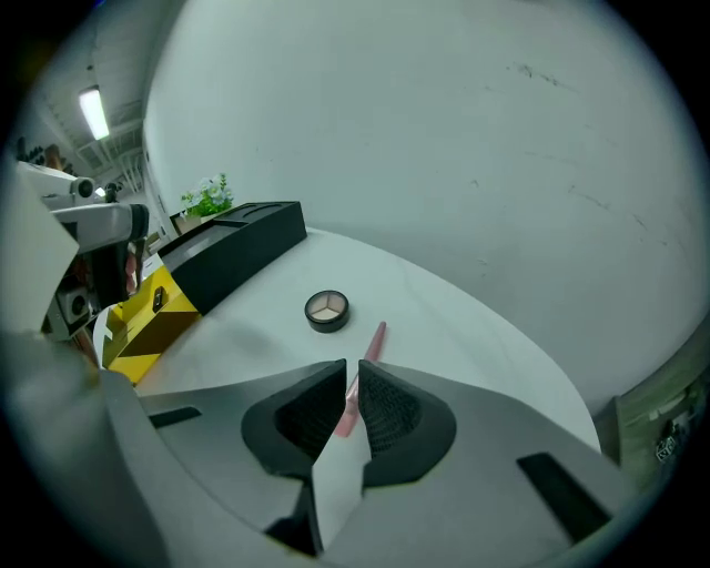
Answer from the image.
how wide the round compact is?
approximately 4.7 cm
Depth to the pink brush, please.
approximately 11.0 cm
